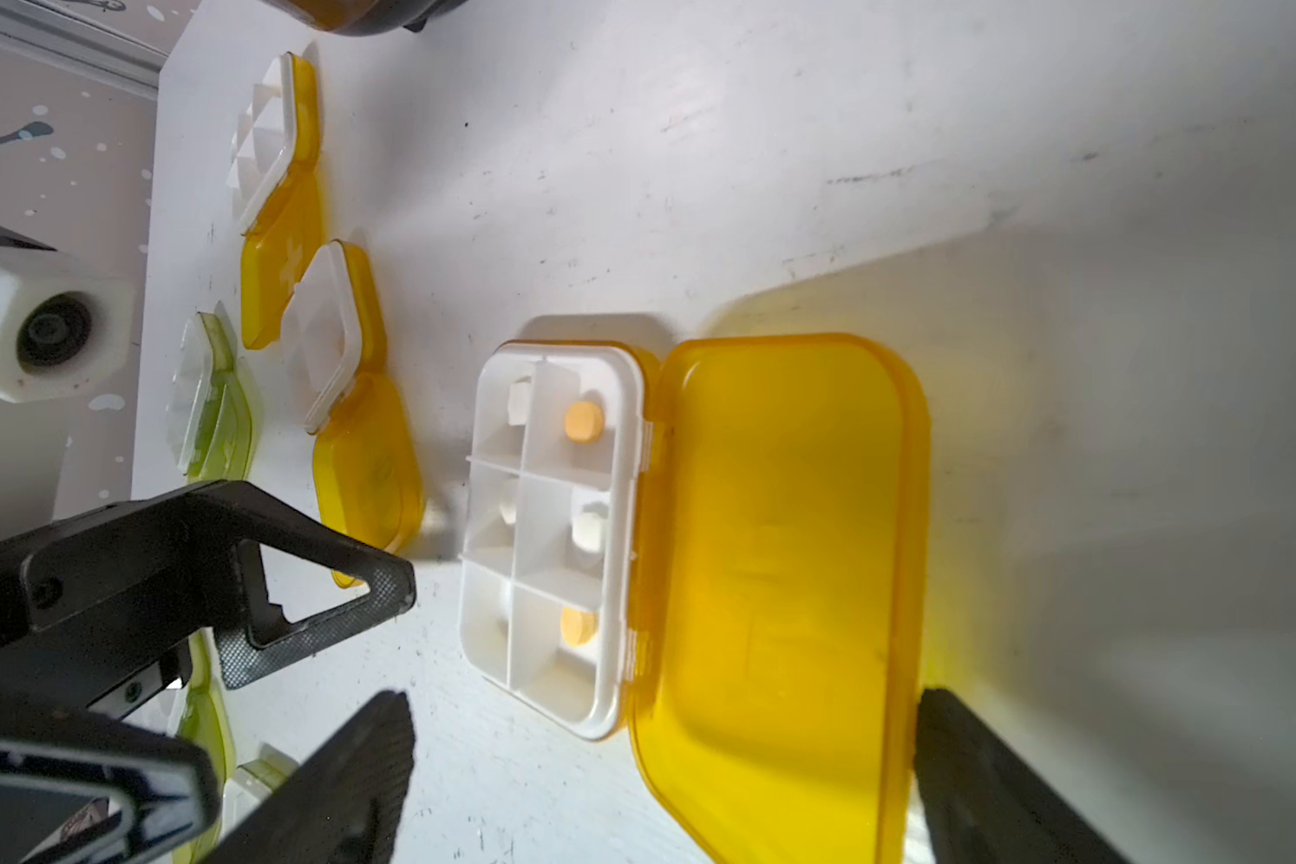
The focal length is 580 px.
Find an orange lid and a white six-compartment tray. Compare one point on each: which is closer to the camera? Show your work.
Orange lid: pixel (781, 550), depth ≈ 12.5 cm
White six-compartment tray: pixel (546, 521), depth ≈ 16.3 cm
Depths: 12.5 < 16.3
Answer: orange lid
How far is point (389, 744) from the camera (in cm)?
8.9
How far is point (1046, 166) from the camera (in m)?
0.104
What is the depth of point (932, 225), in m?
0.115
